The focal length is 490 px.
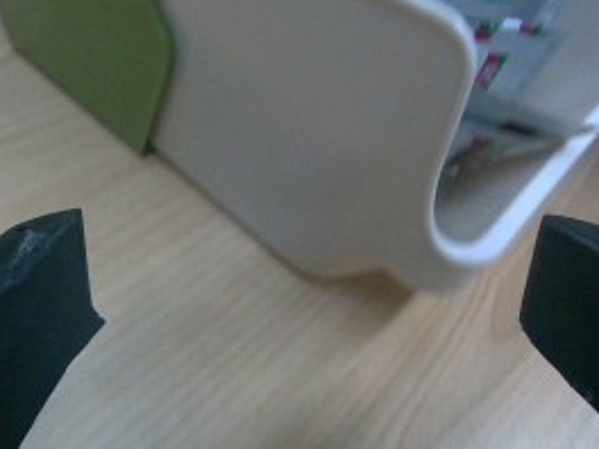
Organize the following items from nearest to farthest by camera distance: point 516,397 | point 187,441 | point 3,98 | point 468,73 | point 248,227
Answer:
point 468,73 → point 187,441 → point 516,397 → point 248,227 → point 3,98

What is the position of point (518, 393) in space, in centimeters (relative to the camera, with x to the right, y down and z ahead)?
(7.1, 5.5, 16.6)

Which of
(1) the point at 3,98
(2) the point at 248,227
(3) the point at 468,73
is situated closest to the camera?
(3) the point at 468,73

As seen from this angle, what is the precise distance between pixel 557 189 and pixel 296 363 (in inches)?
5.92

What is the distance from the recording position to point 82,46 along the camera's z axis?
0.195 m

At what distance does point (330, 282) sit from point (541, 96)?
117 mm

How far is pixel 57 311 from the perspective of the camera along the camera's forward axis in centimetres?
7.8

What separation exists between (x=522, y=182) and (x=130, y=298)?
0.134 metres

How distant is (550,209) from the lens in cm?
22.3

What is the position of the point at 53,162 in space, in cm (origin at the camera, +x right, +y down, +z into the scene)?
(-10.9, -2.8, 20.7)

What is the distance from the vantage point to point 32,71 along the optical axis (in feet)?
0.804

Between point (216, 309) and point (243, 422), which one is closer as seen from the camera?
point (243, 422)

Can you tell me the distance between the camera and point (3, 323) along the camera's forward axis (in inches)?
2.53

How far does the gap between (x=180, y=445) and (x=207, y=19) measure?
124 mm

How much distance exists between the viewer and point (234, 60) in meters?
0.140

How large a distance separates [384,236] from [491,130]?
0.175 ft

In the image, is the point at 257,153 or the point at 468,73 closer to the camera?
the point at 468,73

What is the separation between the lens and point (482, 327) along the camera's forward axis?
0.181 meters

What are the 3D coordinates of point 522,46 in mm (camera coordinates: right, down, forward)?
(74, -60, 169)

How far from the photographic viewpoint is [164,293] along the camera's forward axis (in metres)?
0.174

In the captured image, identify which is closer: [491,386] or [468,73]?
[468,73]

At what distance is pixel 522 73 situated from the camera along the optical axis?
180mm

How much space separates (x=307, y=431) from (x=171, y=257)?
0.079m
